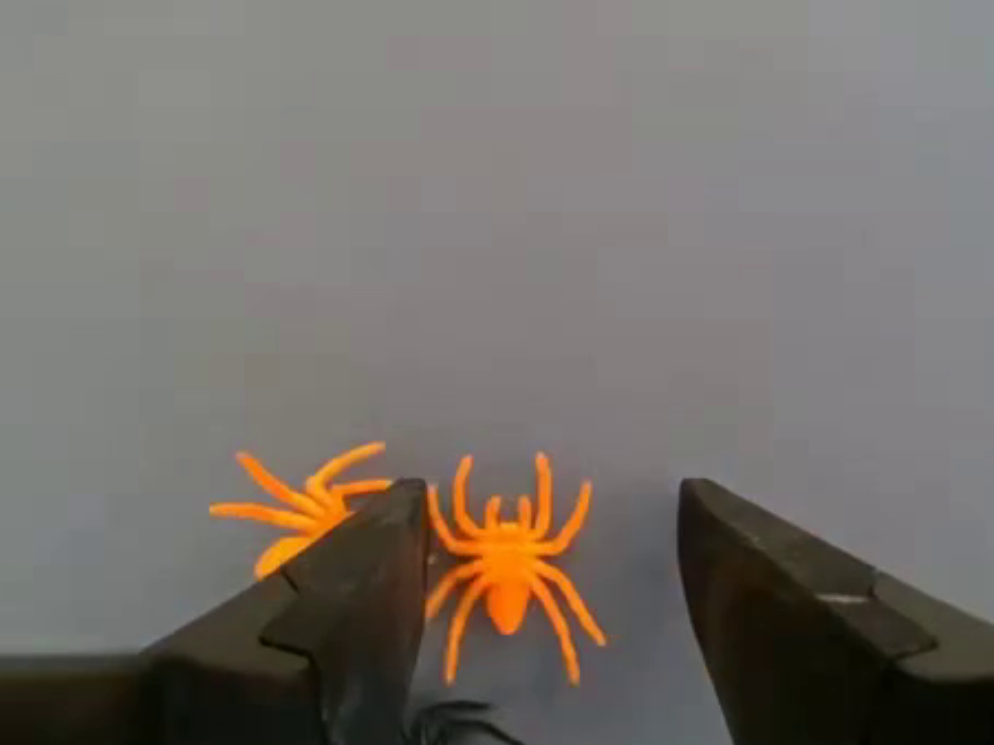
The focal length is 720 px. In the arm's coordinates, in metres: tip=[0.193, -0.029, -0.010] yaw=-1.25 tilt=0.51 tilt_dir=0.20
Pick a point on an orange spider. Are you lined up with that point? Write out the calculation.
Orange spider: at (503, 569)
Spot straight below the gripper: (552, 518)
Gap right in the image ≈ -0.008 m
Gap up in the image ≈ -0.008 m
Image right, in the arm's axes = (cos(yaw), sin(yaw)) = (cos(-1.25), sin(-1.25)) = (0.315, -0.949)
Image up, in the arm's axes = (-sin(yaw), cos(yaw)) = (0.949, 0.315)
Move = gap right · image right + gap up · image up = -0.008 · (0.315, -0.949) + (-0.008) · (0.949, 0.315) = (-0.010, 0.005) m
New position = tip + move = (0.193, -0.029) + (-0.010, 0.005) = (0.183, -0.024) m
Length of the move = √((-0.010)² + 0.005²) = 0.011 m
Lined up (within 0.02 m)? 0.011 < 0.02, so yes
